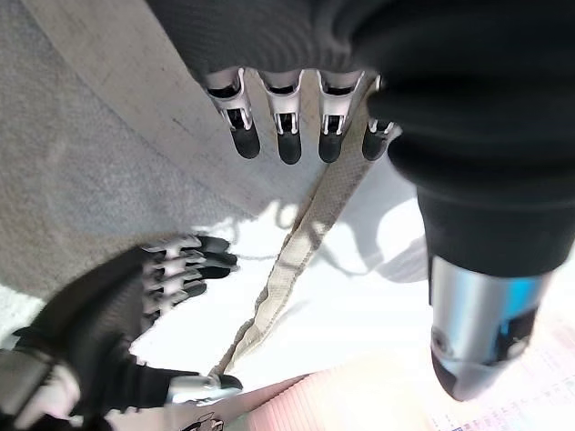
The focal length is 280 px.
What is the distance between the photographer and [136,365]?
0.201 metres

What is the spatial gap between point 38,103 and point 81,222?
9.8 cm

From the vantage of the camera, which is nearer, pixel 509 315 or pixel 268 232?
pixel 509 315

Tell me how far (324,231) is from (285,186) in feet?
0.195

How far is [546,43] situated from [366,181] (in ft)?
0.705

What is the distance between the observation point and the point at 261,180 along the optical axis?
28.0 centimetres

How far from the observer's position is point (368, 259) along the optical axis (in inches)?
12.39

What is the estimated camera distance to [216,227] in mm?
298

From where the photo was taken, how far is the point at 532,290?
6.3cm

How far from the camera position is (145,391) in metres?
0.194

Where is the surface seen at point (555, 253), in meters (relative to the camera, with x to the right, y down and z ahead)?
(0.056, 0.008, 0.058)

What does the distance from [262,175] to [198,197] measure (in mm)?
64

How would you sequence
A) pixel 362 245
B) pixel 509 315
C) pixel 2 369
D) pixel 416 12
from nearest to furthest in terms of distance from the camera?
pixel 416 12 → pixel 509 315 → pixel 2 369 → pixel 362 245

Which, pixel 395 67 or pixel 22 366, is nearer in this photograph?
pixel 395 67

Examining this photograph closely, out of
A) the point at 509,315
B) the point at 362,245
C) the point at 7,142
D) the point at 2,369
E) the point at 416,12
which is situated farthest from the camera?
the point at 362,245

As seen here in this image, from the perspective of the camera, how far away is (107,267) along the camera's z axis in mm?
199

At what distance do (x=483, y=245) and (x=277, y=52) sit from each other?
2.53 inches

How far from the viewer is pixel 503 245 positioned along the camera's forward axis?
0.060 metres

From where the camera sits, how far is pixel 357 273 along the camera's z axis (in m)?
0.326

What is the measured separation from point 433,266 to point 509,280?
0.058 feet

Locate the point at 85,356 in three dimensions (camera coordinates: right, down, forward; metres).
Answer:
(-0.120, 0.084, 0.168)

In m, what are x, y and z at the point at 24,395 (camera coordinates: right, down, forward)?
(-0.124, 0.085, 0.131)

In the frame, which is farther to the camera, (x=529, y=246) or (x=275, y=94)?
(x=275, y=94)
